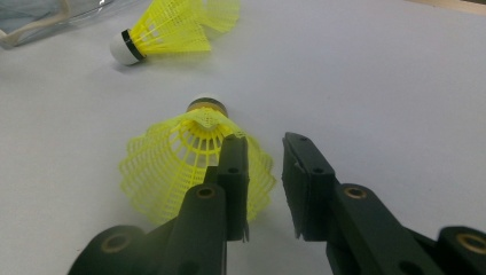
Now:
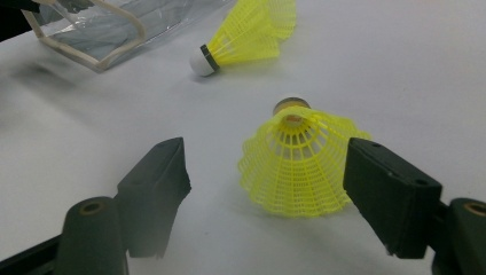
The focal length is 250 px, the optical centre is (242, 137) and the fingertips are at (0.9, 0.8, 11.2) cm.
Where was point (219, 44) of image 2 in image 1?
[143, 30]
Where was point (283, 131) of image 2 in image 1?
[193, 132]
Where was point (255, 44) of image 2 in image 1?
[182, 34]
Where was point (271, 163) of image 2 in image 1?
[170, 166]
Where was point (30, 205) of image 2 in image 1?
out of view
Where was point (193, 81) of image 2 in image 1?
[113, 70]
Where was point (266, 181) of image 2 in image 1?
[159, 187]
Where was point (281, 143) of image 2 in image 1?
[188, 146]
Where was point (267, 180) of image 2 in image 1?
[160, 186]
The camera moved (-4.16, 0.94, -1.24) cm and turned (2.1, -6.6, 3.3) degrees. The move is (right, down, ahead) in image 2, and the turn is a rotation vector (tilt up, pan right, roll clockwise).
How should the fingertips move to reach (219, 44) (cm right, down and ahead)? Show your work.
In image 1: (143, 30)
Lens distortion: small
With the camera's turn undone = (143, 30) rotated by (-2.1, 6.6, -3.3) degrees = (171, 49)
Disparity in x = 171 - 219 = -48 px
Pixels from centre = 171 - 242 = -71 px
Depth = (focal length * move right - pixels from centre * move ahead) / disparity = (250 * (-4.16) - (-71) * (-1.24)) / (-48) = (-1040 - 88.04) / (-48) = -1128.04 / (-48) = 23.5 cm
Right of the camera: about -2.1 cm
Down from the camera: about -8.9 cm
From the fingertips = (right, down, depth) - fingertips = (-2.1, -8.9, 23.5) - (0.9, 0.8, 11.2) = (-3.0, -9.7, 12.3) cm
Between the fingers? no
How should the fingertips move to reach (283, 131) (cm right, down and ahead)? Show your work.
In image 1: (193, 132)
Lens distortion: small
With the camera's turn undone = (193, 132) rotated by (-2.1, 6.6, -3.3) degrees = (222, 143)
Disparity in x = 222 - 283 = -61 px
Pixels from centre = 222 - 242 = -20 px
Depth = (focal length * move right - pixels from centre * move ahead) / disparity = (250 * (-4.16) - (-20) * (-1.24)) / (-61) = (-1040 - 24.8) / (-61) = -1064.8 / (-61) = 17.5 cm
Right of the camera = (x - centre x) * depth / focal length = (283 - 242) * 17.5 / 250 = 2.9 cm
Down from the camera = (y - centre y) * depth / focal length = (131 - 137) * 17.5 / 250 = -0.4 cm
From the fingertips = (right, down, depth) - fingertips = (2.9, -0.4, 17.5) - (0.9, 0.8, 11.2) = (2.0, -1.2, 6.3) cm
Between the fingers? no
